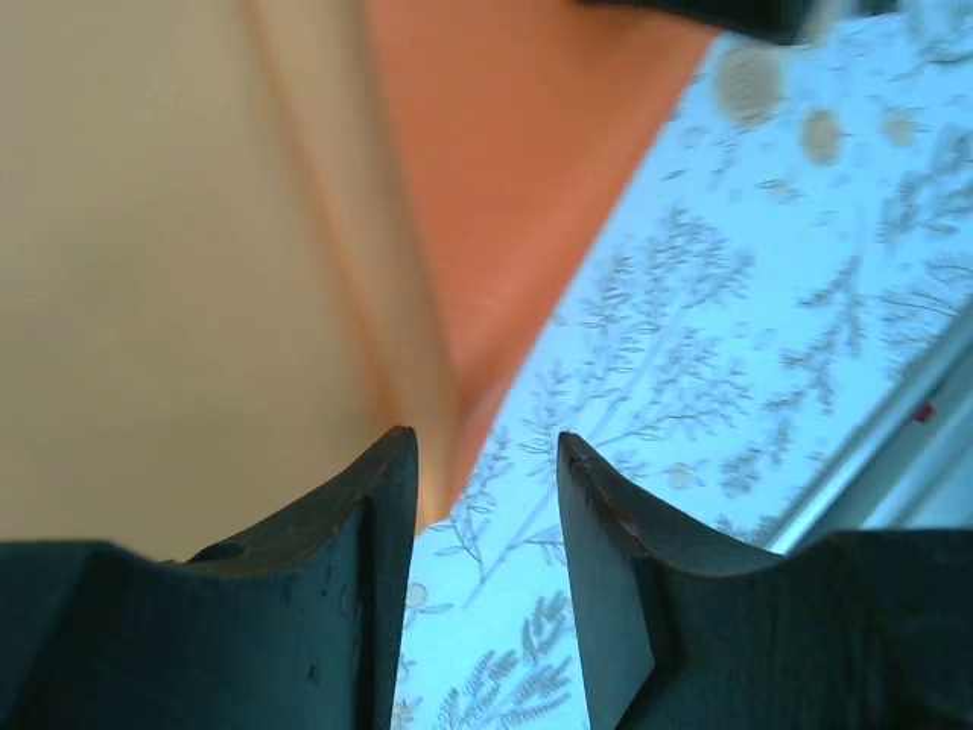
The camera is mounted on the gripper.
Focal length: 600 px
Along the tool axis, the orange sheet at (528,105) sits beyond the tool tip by 11.7 cm.
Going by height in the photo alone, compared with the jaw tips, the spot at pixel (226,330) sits higher.
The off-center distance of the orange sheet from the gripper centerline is 1.4 cm to the right.
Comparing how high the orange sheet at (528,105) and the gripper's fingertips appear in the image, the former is higher.
